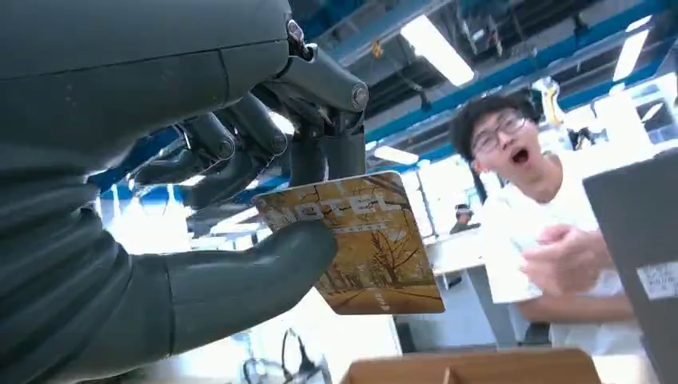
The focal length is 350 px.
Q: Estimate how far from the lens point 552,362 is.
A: about 0.232 meters
